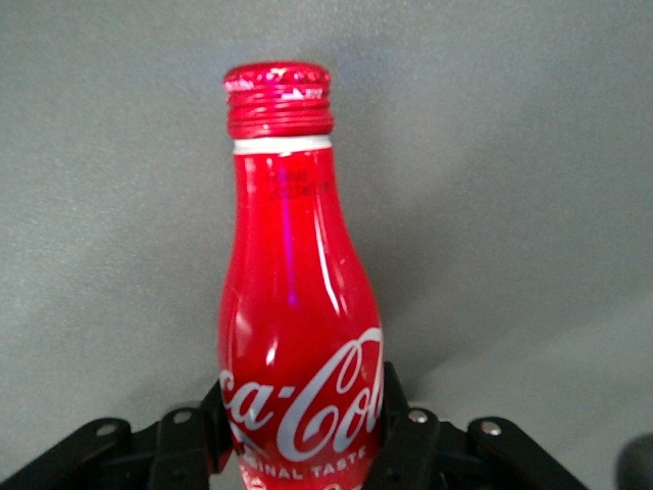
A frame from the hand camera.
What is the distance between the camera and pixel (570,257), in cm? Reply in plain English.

Seen from the camera, pixel (570,257) lies at a depth of 14.3cm.

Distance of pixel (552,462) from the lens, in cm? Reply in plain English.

The distance from the camera to pixel (552,462) is 8.5cm.

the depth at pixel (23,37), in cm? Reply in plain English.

In this image, the depth of pixel (23,37) is roughly 11.2cm.

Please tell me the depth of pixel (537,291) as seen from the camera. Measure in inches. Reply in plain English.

Looking through the camera, pixel (537,291) is about 5.8in away.

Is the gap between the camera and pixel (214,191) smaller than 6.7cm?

No

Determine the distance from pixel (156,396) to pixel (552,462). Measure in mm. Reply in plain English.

The distance from pixel (156,396) to pixel (552,462) is 132mm.

